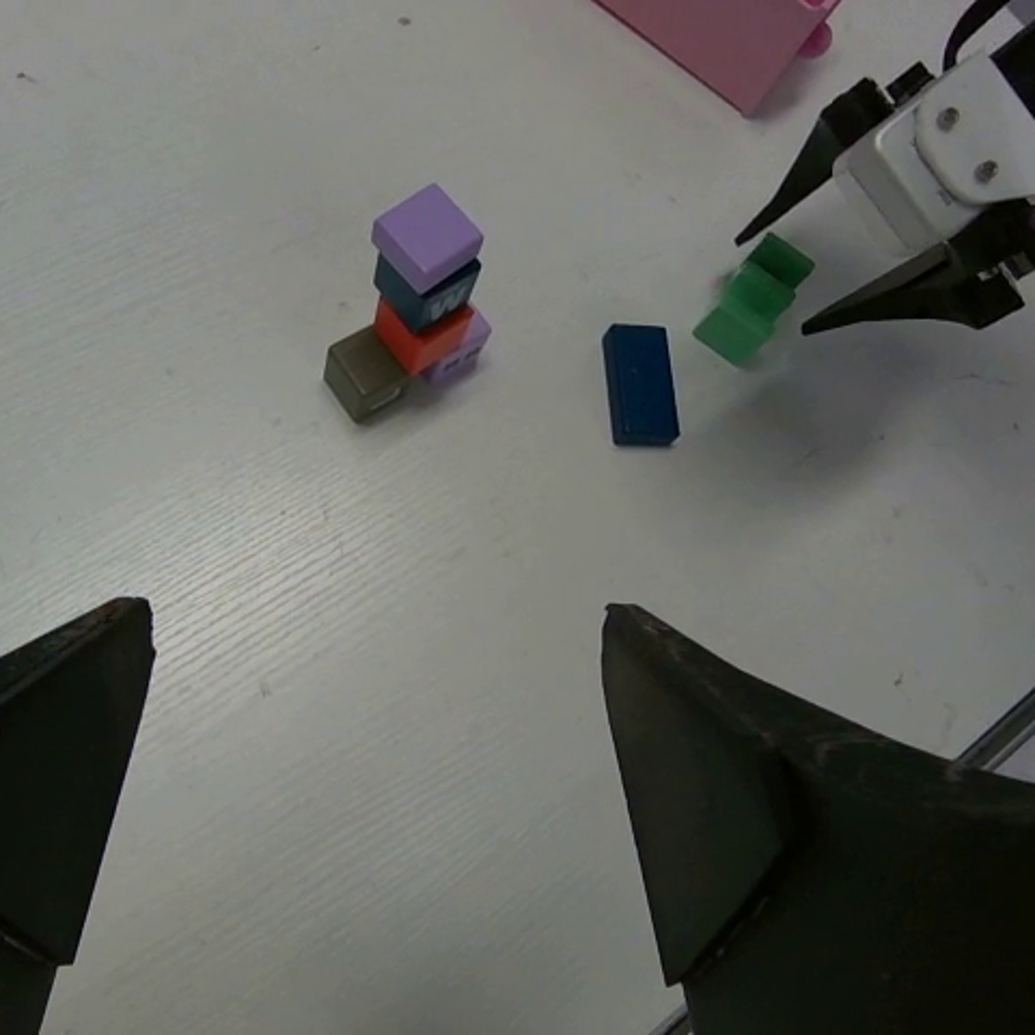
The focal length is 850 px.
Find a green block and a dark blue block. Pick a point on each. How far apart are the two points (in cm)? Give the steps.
Green block: at (775, 257), depth ≈ 43.3 cm
Dark blue block: at (421, 311), depth ≈ 33.3 cm
Offset in the image plane ≈ 19.2 cm
Depth offset = 43.3 − 33.3 = 10.0 cm
Total distance = √(offset in the image plane² + depth offset²) = √(19.2² + 10.0²) = 21.6 cm
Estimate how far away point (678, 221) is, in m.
0.464
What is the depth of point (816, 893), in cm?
7.1
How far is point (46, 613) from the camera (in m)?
0.350
